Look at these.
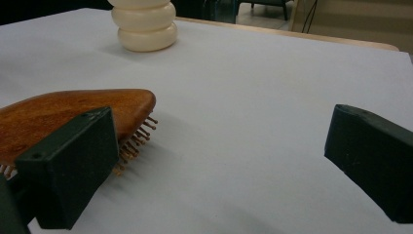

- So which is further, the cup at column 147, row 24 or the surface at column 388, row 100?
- The cup at column 147, row 24.
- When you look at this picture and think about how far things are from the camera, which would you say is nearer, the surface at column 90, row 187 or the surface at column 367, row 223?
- The surface at column 90, row 187.
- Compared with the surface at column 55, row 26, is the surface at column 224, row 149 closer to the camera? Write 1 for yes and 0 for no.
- 1
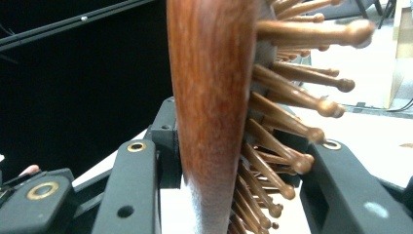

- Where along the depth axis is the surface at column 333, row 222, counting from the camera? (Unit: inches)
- Around 2.3 inches.
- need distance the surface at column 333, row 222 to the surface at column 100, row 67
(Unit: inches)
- Around 48.4 inches.
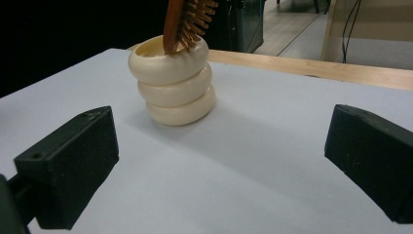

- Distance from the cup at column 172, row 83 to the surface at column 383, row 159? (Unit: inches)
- Around 8.5 inches.
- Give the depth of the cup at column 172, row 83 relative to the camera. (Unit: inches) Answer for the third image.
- Around 9.9 inches.
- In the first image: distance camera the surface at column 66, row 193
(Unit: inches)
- Around 2.3 inches.
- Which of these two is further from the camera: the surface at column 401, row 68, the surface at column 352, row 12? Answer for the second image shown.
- The surface at column 352, row 12.
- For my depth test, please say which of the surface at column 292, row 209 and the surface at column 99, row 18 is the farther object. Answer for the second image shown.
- The surface at column 99, row 18.
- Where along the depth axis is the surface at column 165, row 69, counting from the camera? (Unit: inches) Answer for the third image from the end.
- Around 11.8 inches.
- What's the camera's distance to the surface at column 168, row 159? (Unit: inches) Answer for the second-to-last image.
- Around 3.3 inches.
